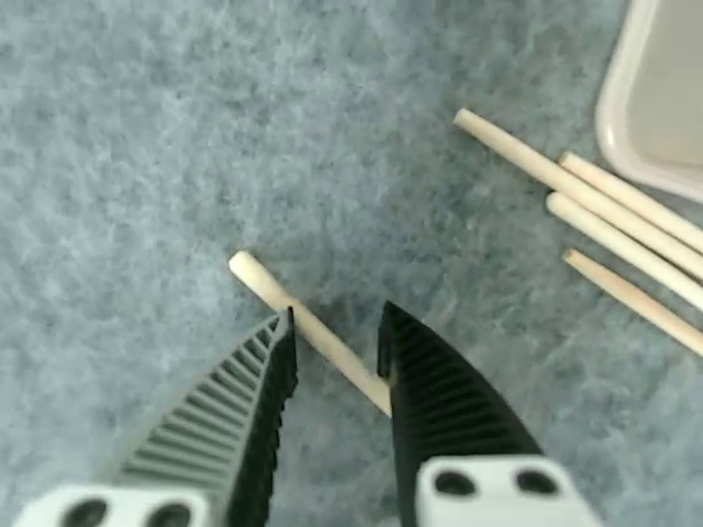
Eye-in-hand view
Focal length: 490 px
Operator: Does the spot at pixel (650,370) fall at a range of less than 60 mm from the camera? (Y/N)
Robot: N
Operator: Does the spot at pixel (349,65) fall at a range of less than 51 mm from the camera? (Y/N)
Robot: N
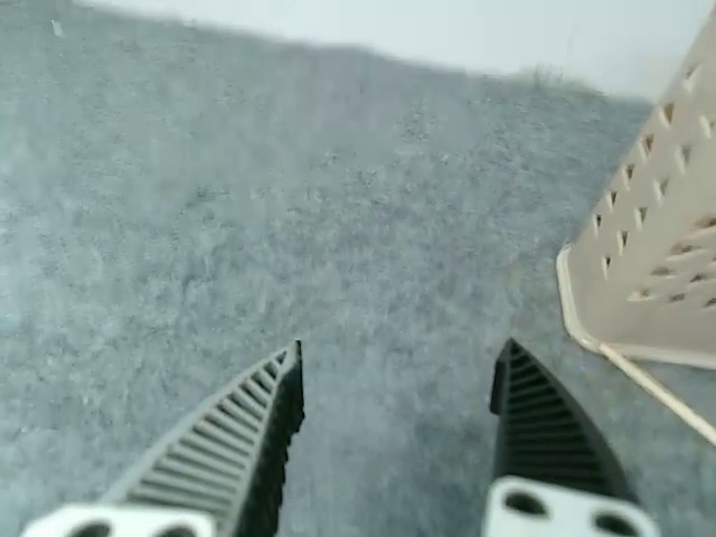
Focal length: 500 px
Operator: Does the spot at pixel (256,487) fall at a range of less than 100 mm from the camera? (Y/N)
Robot: Y
Operator: Does the spot at pixel (118,359) fall at a range of less than 100 mm from the camera? (Y/N)
Robot: N
